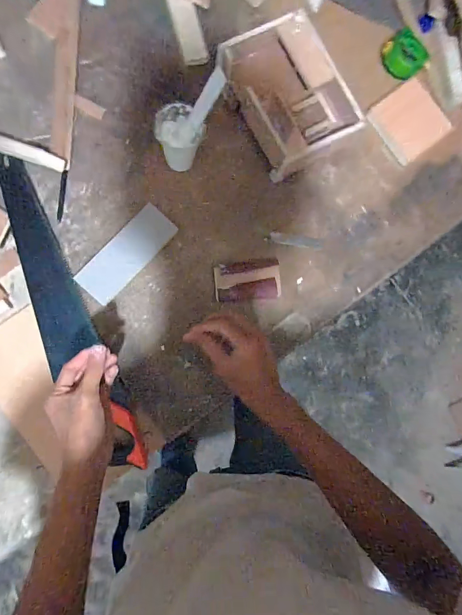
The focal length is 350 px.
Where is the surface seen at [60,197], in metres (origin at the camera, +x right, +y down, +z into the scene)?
(-0.271, -0.174, 0.562)

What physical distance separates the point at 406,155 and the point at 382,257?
18.9cm

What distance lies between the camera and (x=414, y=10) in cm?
67.2

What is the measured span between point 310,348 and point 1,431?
1.142 meters

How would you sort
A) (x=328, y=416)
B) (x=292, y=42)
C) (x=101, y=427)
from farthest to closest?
(x=328, y=416) → (x=292, y=42) → (x=101, y=427)

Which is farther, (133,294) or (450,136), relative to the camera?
(450,136)

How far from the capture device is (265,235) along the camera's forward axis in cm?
59.6

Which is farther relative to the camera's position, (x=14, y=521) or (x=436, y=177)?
(x=436, y=177)

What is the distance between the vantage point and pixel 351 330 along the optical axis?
1524mm

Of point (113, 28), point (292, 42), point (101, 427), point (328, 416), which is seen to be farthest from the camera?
point (328, 416)

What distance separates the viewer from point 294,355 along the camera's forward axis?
1438mm

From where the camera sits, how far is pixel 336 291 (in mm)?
611

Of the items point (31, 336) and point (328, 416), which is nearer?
point (31, 336)

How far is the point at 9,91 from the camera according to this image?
22.09 inches

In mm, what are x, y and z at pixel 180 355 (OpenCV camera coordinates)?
(-83, 78, 577)

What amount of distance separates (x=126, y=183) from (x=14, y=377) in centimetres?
37.5

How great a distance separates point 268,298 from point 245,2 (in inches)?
20.79

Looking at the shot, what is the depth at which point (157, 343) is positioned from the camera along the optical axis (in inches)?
22.47

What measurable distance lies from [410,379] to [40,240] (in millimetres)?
1541

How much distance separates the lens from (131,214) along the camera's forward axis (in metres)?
0.574

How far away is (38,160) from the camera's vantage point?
525mm

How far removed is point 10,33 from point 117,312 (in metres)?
0.476

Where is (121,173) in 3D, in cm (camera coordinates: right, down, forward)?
(-17.8, -21.8, 57.5)
